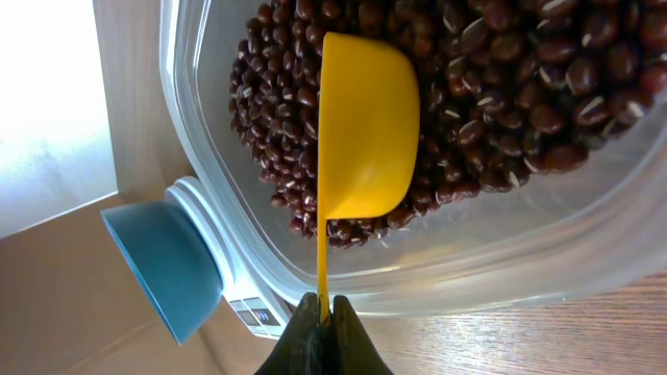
[request] Is distance camera to the spot at (490, 21) smaller than 0.037 meters? True or false?
[reply] False.
[request] what depth is the spot at (17, 24) at
In m, please. Answer in a sentence.
[reply] The distance between the camera and the spot at (17, 24) comes out to 0.409 meters.
[request] Tell me the distance between the spot at (324, 195) and the spot at (17, 24). In m, please. Answer in a sentence.
[reply] The spot at (324, 195) and the spot at (17, 24) are 0.530 meters apart.
[request] Give the depth of the spot at (191, 41) relative to the camera. In m, please. Answer in a sentence.
[reply] Seen from the camera, the spot at (191, 41) lies at a depth of 0.120 meters.
[request] How long would a straight line from the spot at (191, 41) to the spot at (559, 61) be (m)? Answer in a sentence.
[reply] The spot at (191, 41) and the spot at (559, 61) sit about 0.113 meters from each other.
[request] Could you estimate how far the spot at (559, 61) is from the camera (m)? Answer in a sentence.
[reply] Seen from the camera, the spot at (559, 61) lies at a depth of 0.067 meters.
[request] Is the spot at (324, 195) more remote from the camera than the spot at (60, 265)? True or false?
[reply] False.
[request] I'd like to know the distance between the spot at (490, 21) and the spot at (60, 265). In m, please. Answer in a sentence.
[reply] From the spot at (490, 21) to the spot at (60, 265) it is 1.263 meters.
